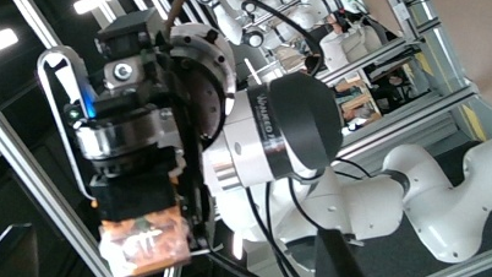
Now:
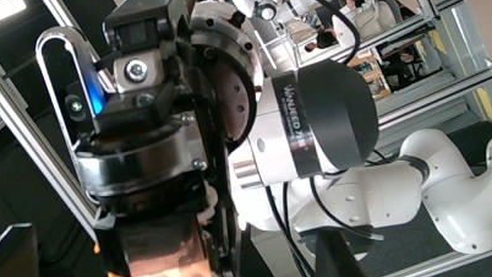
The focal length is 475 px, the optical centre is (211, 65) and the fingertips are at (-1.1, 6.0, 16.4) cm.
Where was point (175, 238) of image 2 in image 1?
[152, 192]
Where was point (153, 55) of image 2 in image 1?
[135, 60]
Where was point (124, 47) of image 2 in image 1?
[112, 55]
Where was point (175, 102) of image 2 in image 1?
[155, 99]
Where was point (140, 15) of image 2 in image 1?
[124, 30]
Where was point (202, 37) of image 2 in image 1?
[180, 51]
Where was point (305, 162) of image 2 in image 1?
[278, 163]
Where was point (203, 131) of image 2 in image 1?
[180, 125]
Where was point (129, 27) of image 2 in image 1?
[116, 39]
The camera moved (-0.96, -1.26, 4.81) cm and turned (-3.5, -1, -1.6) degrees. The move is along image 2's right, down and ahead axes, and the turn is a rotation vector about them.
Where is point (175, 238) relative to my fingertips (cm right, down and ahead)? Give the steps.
In image 1: (152, 192)
Lens distortion: small
With the camera's turn undone = (152, 192) rotated by (3.5, 1, 1.6) degrees = (158, 160)
Parallax in y = 160 - 238 = -78 px
Pixels from centre = 160 - 65 = 95 px
Depth = (focal length * move down - pixels from centre * move ahead) / parallax = (475 * (-1.26) - 95 * 4.81) / (-78) = (-598.5 - 456.95) / (-78) = -1055.45 / (-78) = 13.5 cm
Right of the camera = (x - centre x) * depth / focal length = (175 - 211) * 13.5 / 475 = -1.0 cm
Down from the camera = (y - centre y) * depth / focal length = (238 - 65) * 13.5 / 475 = 4.9 cm
From the fingertips = (right, down, depth) - fingertips = (-1.0, 4.9, 13.5) - (-1.1, 6.0, 16.4) = (0.1, -1.1, -2.9) cm
If I closed now, would that point be between the fingertips? maybe
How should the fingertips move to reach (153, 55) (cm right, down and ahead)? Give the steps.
In image 1: (135, 60)
Lens distortion: small
With the camera's turn undone = (135, 60) rotated by (3.5, 1, 1.6) degrees = (144, 29)
Parallax in y = 29 - 55 = -26 px
Pixels from centre = 29 - 65 = -36 px
Depth = (focal length * move down - pixels from centre * move ahead) / parallax = (475 * (-1.26) - (-36) * 4.81) / (-26) = (-598.5 - (-173.16)) / (-26) = -425.34 / (-26) = 16.4 cm
Right of the camera = (x - centre x) * depth / focal length = (153 - 211) * 16.4 / 475 = -2.0 cm
Down from the camera = (y - centre y) * depth / focal length = (55 - 65) * 16.4 / 475 = -0.3 cm
From the fingertips = (right, down, depth) - fingertips = (-2.0, -0.3, 16.4) - (-1.1, 6.0, 16.4) = (-0.9, -6.3, 0.0) cm
If I closed now, would that point be between the fingertips? no
